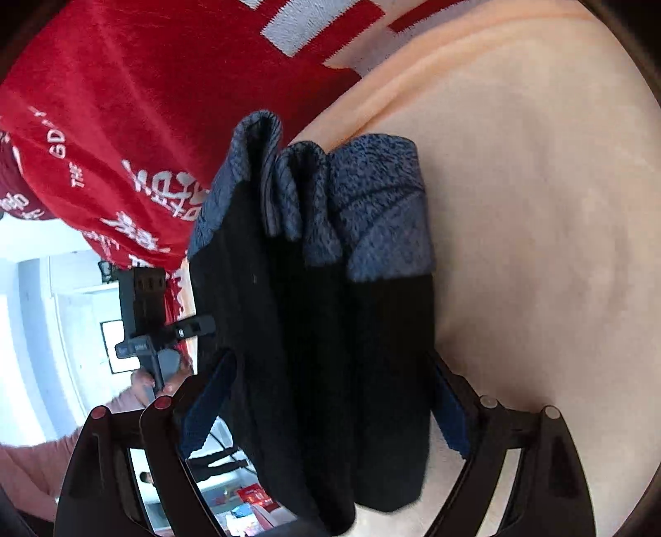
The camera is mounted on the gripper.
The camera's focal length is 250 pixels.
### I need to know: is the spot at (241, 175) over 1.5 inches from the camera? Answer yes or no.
yes

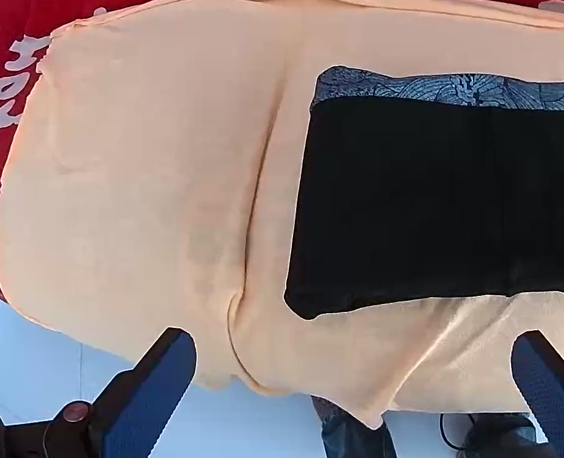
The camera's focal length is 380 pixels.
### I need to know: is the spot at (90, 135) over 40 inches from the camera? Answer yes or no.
no

